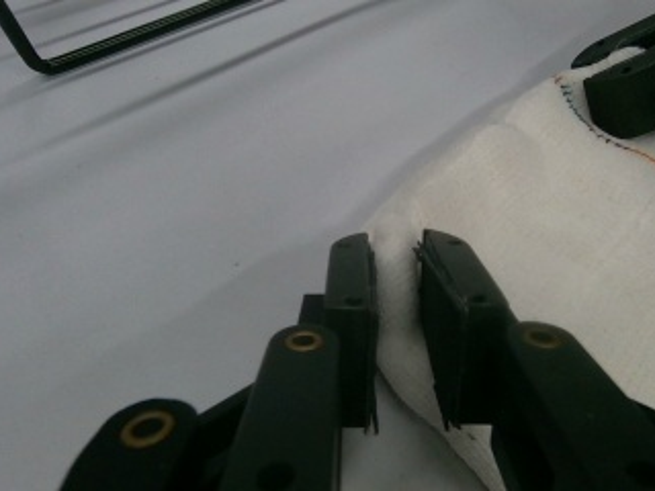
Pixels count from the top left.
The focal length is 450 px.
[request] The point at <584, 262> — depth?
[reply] Somewhere near 0.102 meters.
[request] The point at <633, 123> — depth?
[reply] Somewhere near 0.129 meters.
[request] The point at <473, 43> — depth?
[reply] Somewhere near 0.173 meters.
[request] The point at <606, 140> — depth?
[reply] Somewhere near 0.133 meters.
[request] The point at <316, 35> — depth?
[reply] Somewhere near 0.164 meters.
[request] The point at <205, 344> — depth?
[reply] Somewhere near 0.108 meters.
